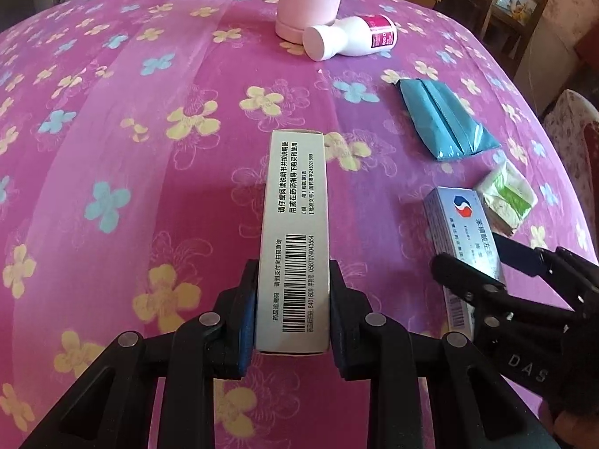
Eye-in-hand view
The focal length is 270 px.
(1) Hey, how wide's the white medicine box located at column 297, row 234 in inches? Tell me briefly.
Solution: I'd say 1.0 inches.
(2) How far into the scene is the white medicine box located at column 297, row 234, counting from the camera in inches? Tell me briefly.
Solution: It's roughly 4.2 inches from the lens.
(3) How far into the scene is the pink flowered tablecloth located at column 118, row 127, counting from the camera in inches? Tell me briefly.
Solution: Roughly 7.3 inches.
